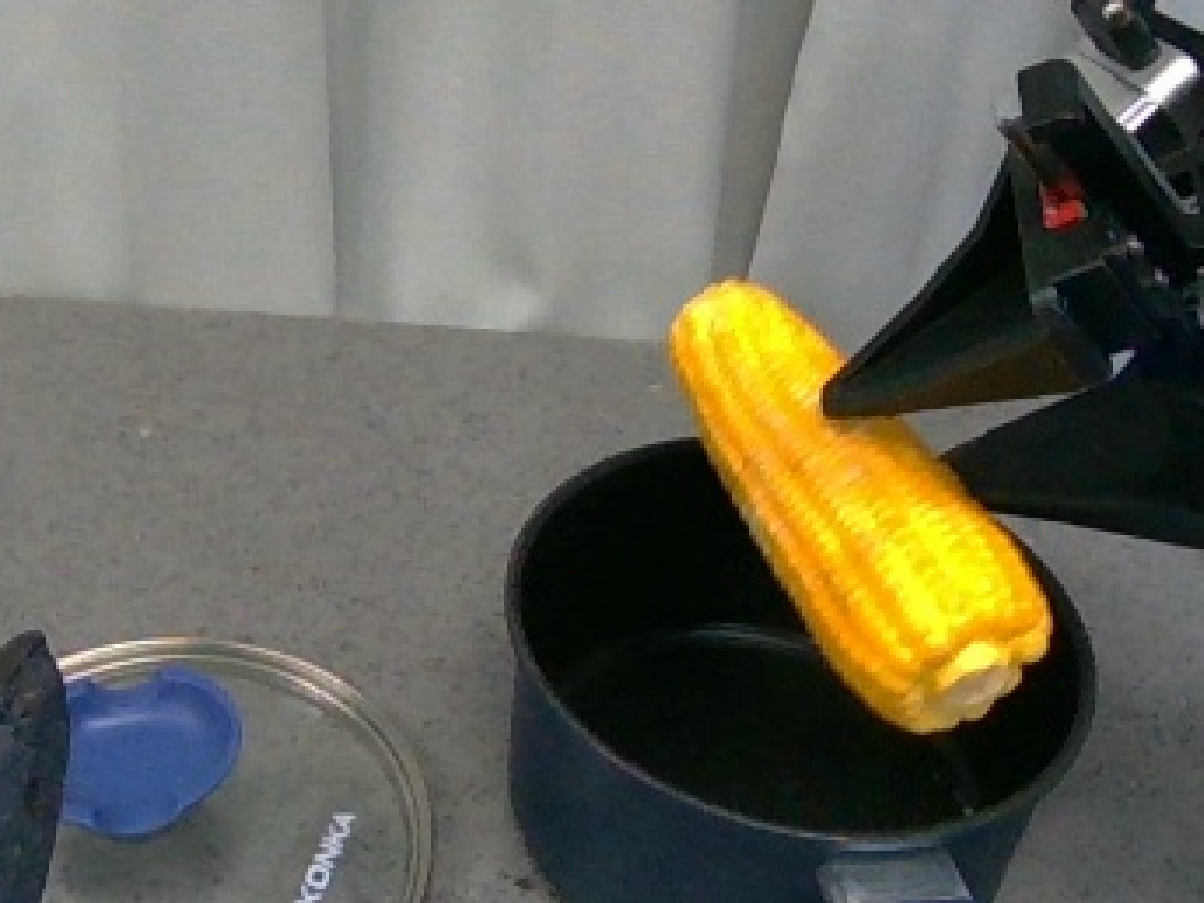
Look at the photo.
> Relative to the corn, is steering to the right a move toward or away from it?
toward
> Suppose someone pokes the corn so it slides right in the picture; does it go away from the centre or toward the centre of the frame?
away from the centre
